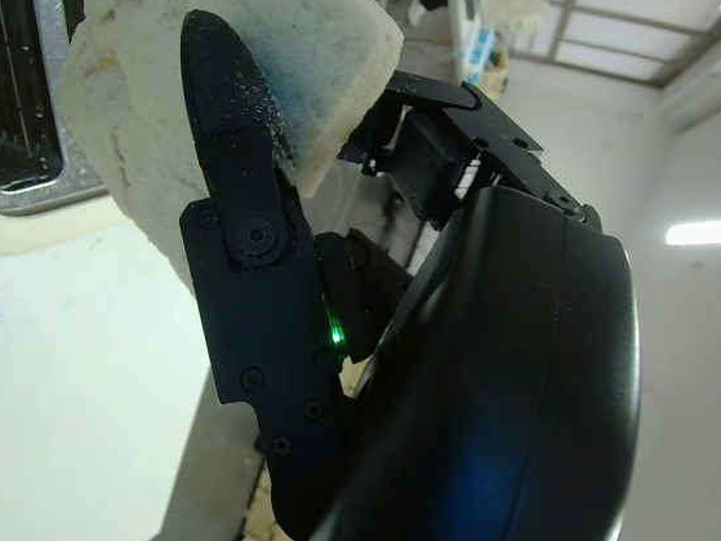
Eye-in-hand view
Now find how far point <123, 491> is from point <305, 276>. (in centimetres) Around 68.8cm, point to point.
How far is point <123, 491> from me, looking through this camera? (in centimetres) It's roughly 57.1cm from the lens.
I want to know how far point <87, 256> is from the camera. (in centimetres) 40.1cm, roughly.
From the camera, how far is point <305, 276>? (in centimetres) 7.4cm or so.
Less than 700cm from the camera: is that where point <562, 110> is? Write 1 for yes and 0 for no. 1
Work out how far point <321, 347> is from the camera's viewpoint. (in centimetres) It's roughly 7.2cm from the lens.
